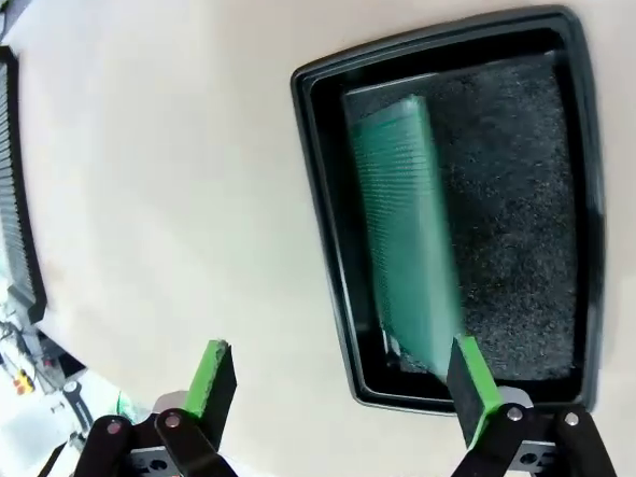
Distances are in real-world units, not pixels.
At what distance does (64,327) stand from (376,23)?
659 millimetres

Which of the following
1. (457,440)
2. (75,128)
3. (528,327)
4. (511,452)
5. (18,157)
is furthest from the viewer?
(18,157)

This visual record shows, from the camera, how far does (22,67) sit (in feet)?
1.489

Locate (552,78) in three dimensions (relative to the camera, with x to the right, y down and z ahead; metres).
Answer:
(0.100, -0.070, 0.135)

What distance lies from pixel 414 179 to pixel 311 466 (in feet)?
0.870

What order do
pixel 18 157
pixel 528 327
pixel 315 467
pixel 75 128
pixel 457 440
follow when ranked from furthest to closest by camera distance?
pixel 18 157, pixel 75 128, pixel 315 467, pixel 457 440, pixel 528 327

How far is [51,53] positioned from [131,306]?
1.158 feet

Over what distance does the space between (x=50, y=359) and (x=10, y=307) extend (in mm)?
402

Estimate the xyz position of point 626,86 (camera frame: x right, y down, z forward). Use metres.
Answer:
(0.141, -0.070, 0.126)

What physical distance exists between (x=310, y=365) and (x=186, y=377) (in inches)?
6.69

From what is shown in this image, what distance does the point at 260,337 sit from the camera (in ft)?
0.939

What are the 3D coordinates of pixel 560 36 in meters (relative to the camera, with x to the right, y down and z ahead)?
(0.098, -0.083, 0.120)

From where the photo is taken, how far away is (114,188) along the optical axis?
0.349 metres

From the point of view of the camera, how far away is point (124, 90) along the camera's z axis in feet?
1.005

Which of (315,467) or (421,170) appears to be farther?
(315,467)

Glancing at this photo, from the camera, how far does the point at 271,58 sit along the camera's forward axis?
0.719ft

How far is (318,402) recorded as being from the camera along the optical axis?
273 millimetres

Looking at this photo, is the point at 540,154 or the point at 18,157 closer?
the point at 540,154

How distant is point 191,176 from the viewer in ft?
0.927

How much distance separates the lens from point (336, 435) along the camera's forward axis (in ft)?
0.896

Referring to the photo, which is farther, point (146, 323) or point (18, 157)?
point (18, 157)

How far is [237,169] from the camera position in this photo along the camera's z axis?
256 millimetres

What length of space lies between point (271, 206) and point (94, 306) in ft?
1.150
